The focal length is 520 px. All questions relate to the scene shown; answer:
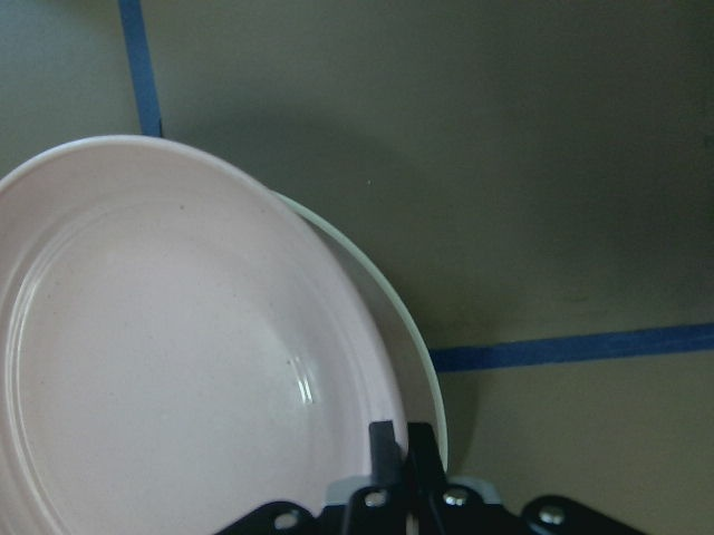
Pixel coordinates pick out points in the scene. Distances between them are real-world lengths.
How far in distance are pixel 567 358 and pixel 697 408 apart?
5.0 cm

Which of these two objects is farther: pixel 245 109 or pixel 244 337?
pixel 245 109

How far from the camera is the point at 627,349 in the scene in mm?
194

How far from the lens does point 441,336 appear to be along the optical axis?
20.8 cm

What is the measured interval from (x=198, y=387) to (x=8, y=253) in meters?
0.087

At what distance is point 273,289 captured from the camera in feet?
0.585

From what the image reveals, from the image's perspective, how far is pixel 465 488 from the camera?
115 millimetres

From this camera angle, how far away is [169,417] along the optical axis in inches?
7.85

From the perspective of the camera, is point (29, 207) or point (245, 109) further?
point (245, 109)

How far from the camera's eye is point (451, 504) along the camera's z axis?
11.0 cm

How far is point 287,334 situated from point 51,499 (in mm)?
128

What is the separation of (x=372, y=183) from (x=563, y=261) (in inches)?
3.06

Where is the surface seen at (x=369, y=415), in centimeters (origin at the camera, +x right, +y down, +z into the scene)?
(0.1, 4.7, 16.6)

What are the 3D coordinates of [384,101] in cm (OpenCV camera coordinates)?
(0.7, -6.2, 19.6)

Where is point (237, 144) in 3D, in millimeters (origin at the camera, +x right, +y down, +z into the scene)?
(-52, -49, 211)

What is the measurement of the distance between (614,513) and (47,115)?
11.40 inches

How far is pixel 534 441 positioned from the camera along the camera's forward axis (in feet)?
0.680

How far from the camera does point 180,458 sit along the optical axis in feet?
0.654

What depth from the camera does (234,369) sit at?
7.49 inches

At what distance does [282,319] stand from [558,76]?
128mm
